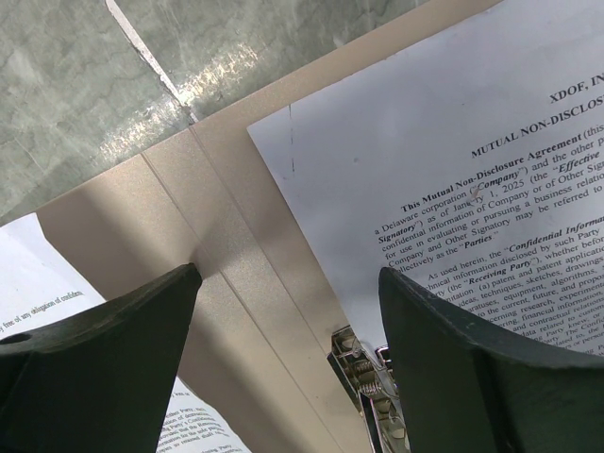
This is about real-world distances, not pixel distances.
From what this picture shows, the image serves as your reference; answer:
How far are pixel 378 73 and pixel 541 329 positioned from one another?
0.437 ft

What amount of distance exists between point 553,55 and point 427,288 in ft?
0.302

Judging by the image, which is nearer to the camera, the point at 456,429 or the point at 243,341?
the point at 456,429

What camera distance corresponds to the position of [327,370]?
6.89 inches

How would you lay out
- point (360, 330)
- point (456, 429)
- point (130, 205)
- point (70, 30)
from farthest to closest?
point (360, 330) → point (130, 205) → point (70, 30) → point (456, 429)

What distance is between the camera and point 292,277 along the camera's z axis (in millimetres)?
152

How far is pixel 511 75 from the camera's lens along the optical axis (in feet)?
0.386

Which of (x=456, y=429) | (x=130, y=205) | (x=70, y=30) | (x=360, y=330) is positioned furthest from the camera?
(x=360, y=330)

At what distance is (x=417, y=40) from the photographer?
114mm

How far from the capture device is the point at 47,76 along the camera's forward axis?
12.0cm

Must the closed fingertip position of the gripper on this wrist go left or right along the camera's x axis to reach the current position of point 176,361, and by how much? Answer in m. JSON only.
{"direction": "left", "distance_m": 0.037}

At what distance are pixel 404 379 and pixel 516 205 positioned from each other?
78mm

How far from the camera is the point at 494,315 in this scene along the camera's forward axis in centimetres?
15.8

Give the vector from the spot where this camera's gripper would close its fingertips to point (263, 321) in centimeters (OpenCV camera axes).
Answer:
(-1.0, 2.3, 1.3)

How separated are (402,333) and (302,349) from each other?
0.068 meters

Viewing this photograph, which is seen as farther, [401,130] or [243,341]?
[243,341]

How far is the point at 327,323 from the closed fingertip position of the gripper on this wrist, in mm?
32

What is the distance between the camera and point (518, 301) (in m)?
0.156

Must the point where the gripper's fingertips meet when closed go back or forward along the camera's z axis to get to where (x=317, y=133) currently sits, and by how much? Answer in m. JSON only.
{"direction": "back", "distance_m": 0.023}

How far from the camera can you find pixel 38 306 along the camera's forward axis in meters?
0.161

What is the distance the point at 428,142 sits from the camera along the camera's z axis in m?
0.127

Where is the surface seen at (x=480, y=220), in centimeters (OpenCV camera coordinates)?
(6.9, -0.3, 14.0)

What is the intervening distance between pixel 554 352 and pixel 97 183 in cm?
14.5

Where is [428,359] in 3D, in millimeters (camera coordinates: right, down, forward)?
(32, 32, 91)

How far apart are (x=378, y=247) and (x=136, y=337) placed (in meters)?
0.091

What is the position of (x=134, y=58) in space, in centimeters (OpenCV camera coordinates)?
(-5.3, -5.5, 11.8)

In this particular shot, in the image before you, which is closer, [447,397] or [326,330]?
[447,397]
